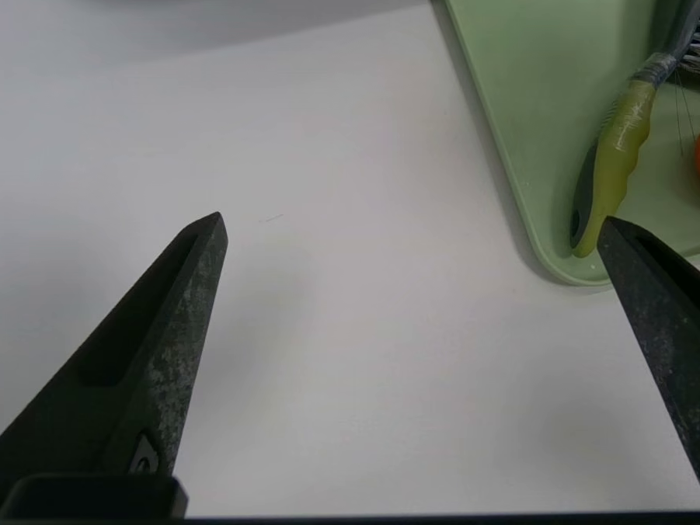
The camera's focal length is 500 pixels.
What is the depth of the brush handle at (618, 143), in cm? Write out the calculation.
Physical span ≈ 11.8 cm
Edges: (576, 256), (643, 80)
Span in the image = √((643 − 576)² + (256 − 80)²) = 188 px
Distance = focal length × physical span ÷ span in the image = 500 × 11.8 ÷ 188 = 31.4 cm
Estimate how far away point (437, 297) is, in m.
0.301
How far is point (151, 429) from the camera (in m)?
0.078
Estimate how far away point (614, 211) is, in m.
0.294
